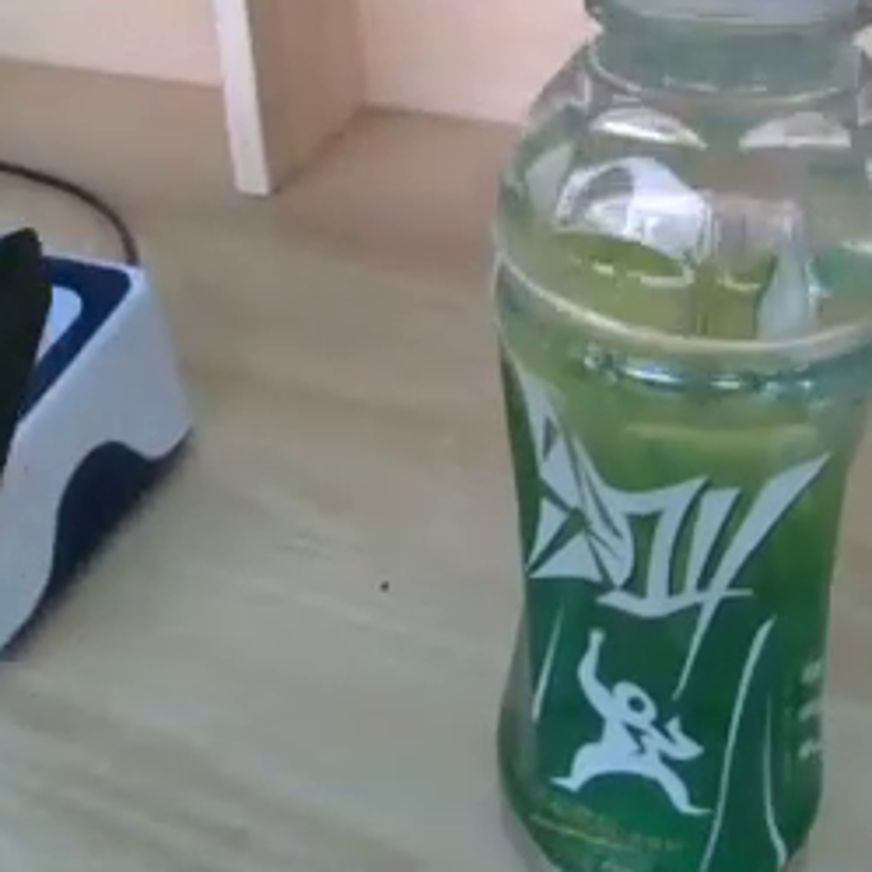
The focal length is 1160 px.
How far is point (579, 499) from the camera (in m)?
0.18
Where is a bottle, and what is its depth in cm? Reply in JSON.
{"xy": [716, 208], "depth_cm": 14.5}
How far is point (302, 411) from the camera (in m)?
0.40
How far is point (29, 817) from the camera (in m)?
0.28
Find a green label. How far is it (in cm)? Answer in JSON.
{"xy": [677, 516], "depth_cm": 17.3}
